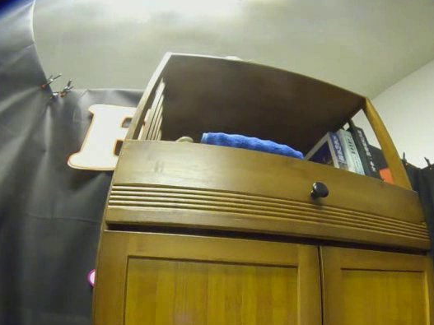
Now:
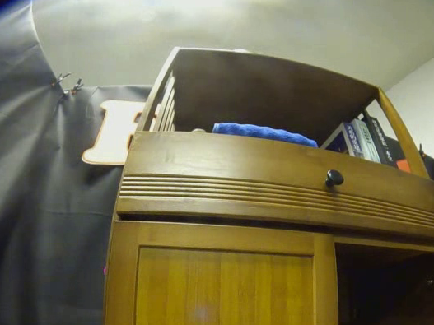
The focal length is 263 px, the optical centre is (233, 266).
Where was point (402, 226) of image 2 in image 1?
[384, 237]
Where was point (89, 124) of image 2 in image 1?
[76, 128]
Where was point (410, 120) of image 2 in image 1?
[395, 129]
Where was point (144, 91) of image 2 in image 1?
[133, 96]
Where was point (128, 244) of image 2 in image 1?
[117, 254]
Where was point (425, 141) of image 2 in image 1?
[408, 149]
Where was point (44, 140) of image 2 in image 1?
[31, 142]
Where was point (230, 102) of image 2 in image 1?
[217, 110]
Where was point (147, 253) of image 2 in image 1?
[135, 263]
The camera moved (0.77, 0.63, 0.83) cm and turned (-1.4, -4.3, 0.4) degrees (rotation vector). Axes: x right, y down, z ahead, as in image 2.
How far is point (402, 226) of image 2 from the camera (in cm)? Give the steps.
In image 1: (384, 237)
Lens distortion: too large to triangulate
Depth ≈ 34.4 cm
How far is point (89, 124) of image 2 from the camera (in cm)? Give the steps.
In image 1: (76, 128)
Lens distortion: too large to triangulate
Depth ≈ 63.5 cm
